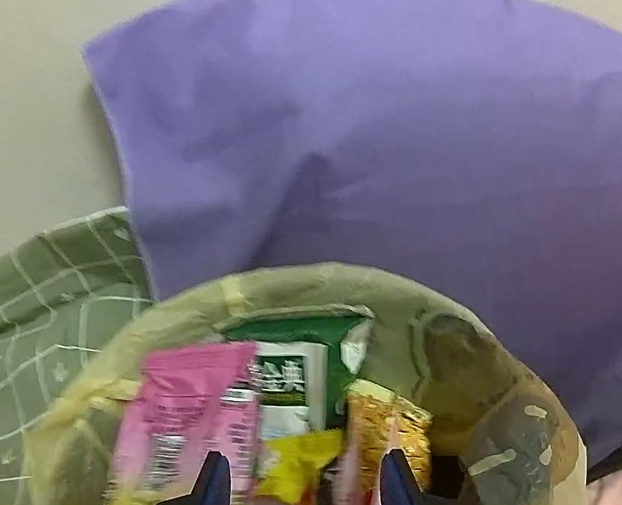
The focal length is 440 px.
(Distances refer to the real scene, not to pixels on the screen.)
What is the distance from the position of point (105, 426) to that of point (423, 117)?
0.887 feet

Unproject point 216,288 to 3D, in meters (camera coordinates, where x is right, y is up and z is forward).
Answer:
(-0.051, -0.019, 0.238)

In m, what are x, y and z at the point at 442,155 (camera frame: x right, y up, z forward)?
(0.088, 0.069, 0.291)

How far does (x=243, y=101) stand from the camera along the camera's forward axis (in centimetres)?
29.6

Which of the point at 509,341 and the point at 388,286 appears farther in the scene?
the point at 509,341

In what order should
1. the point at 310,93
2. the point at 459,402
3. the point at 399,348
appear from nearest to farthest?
1. the point at 459,402
2. the point at 399,348
3. the point at 310,93

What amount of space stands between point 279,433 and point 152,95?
10.31 inches

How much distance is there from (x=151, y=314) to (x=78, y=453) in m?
0.08

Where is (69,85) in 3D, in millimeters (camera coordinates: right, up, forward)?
(-212, 163, 340)

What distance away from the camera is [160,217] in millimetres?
308

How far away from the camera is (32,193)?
1.214ft

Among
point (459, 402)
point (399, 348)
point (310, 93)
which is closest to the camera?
point (459, 402)

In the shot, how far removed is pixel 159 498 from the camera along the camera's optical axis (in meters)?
0.15

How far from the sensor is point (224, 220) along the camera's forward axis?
29.8 centimetres

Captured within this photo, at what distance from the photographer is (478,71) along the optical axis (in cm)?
29.6

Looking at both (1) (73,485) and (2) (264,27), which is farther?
(2) (264,27)

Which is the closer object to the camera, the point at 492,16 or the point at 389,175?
the point at 389,175

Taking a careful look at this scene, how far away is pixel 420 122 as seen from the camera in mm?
287

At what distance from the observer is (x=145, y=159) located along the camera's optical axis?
1.043ft

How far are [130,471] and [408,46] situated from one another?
31.5 centimetres

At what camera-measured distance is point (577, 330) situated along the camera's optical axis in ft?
1.19

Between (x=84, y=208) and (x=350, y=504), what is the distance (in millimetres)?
370
